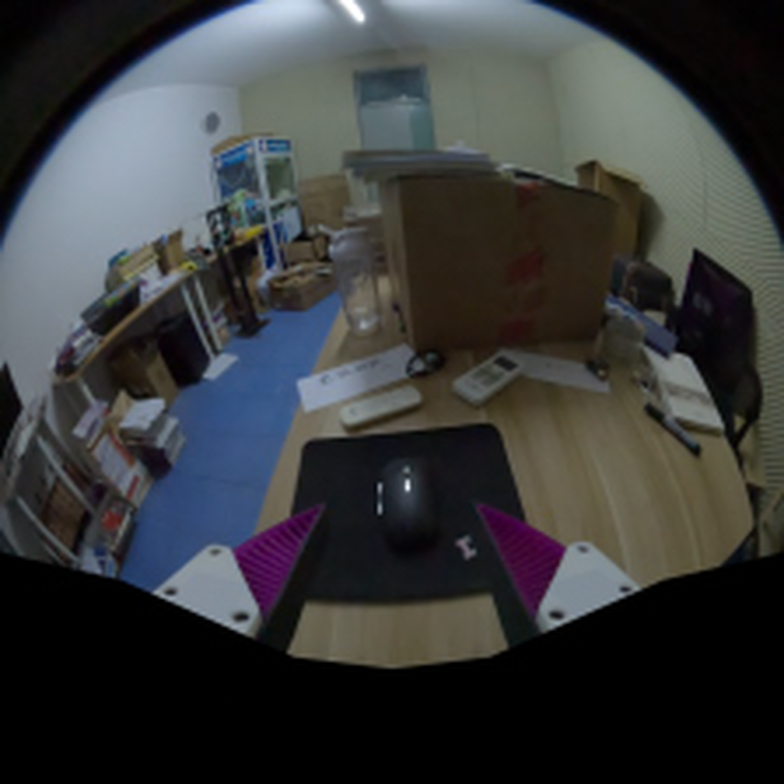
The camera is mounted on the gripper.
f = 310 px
The real-world width of the small black mouse seen at (407, 495) is close to 5.5 cm.
From where the picture was taken, the small black mouse seen at (407, 495) is about 28.7 cm away.
